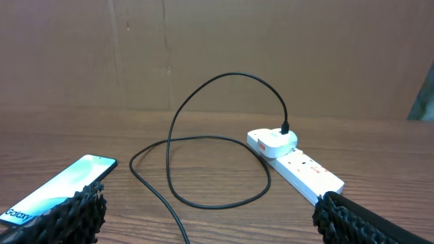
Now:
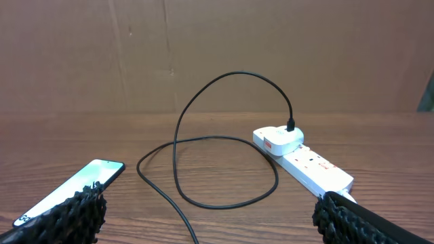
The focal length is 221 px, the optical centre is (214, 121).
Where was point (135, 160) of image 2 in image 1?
[127, 157]
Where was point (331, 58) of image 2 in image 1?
[327, 64]
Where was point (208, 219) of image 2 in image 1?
[199, 219]
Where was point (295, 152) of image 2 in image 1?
[288, 155]
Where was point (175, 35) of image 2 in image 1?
[174, 33]
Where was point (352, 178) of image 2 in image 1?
[343, 183]
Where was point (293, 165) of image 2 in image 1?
[286, 168]
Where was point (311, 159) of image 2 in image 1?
[304, 163]
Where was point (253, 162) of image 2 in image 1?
[247, 163]
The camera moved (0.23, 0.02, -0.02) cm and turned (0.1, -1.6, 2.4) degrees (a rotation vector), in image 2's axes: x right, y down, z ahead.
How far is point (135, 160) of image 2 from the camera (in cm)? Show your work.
In image 1: (127, 157)
Lens distortion: small
Corrected for the turn = (127, 157) rotated by (-0.1, 1.6, -2.4) degrees = (136, 160)
Parallax in x = 136 − 135 = 1 px, too small to triangulate
Estimated depth ≈ 44.0 cm
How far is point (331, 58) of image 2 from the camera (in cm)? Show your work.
In image 1: (327, 64)
Lens distortion: small
Corrected for the turn = (327, 64) rotated by (-0.1, 1.6, -2.4) degrees = (332, 59)
Parallax in x = 332 − 331 = 1 px, too small to triangulate
Estimated depth ≈ 55.0 cm
